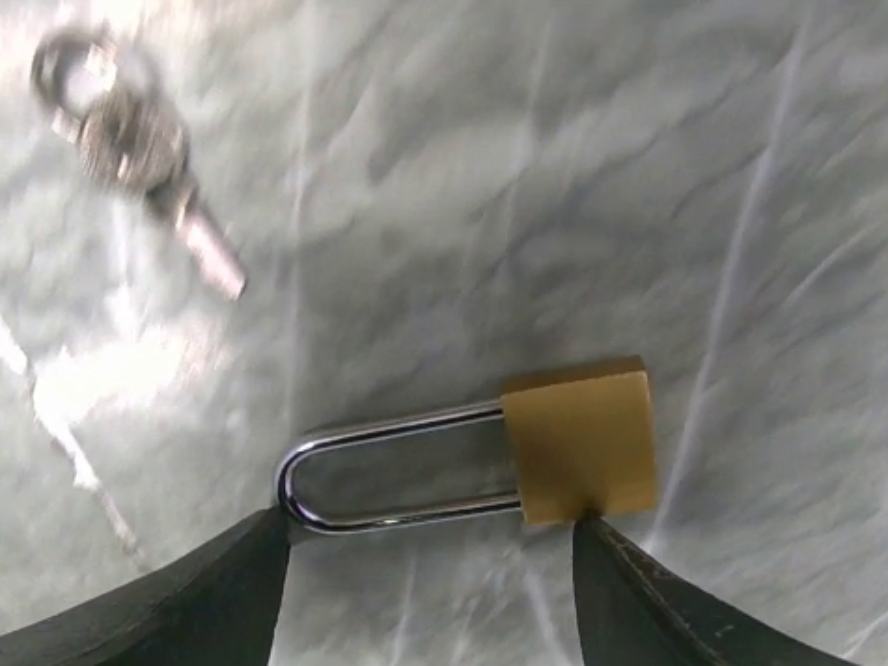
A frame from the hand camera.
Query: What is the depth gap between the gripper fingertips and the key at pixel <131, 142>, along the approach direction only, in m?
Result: About 0.027m along the axis.
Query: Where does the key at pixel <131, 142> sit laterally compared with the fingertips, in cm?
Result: That's 4.6cm left.
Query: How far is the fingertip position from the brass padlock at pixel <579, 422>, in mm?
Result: Approximately 38mm.
